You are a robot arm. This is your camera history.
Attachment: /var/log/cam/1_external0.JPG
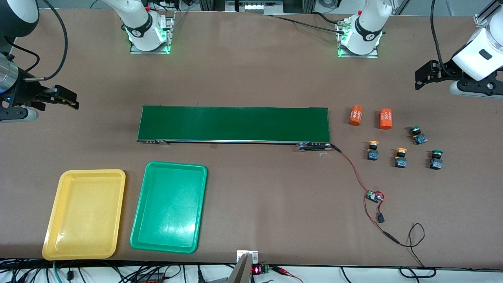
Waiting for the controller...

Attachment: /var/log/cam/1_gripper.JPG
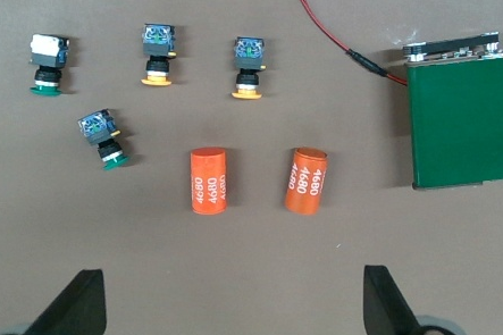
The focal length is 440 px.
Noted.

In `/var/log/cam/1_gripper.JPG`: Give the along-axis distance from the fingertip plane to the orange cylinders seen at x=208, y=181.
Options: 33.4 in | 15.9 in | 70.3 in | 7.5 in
15.9 in
